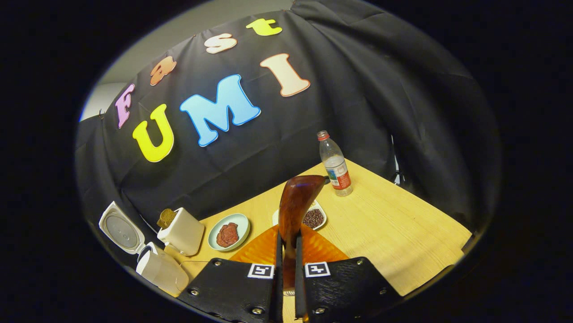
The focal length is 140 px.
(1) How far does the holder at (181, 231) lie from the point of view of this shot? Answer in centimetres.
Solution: approx. 37.9 centimetres
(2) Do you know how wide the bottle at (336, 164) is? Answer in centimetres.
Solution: approx. 6.0 centimetres
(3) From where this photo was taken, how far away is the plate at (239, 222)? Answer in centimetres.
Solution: approx. 48.4 centimetres
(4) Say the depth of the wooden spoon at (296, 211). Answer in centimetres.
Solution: approx. 9.6 centimetres
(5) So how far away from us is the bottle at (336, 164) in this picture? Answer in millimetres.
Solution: approx. 352 millimetres
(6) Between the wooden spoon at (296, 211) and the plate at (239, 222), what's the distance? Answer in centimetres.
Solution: approx. 48.2 centimetres
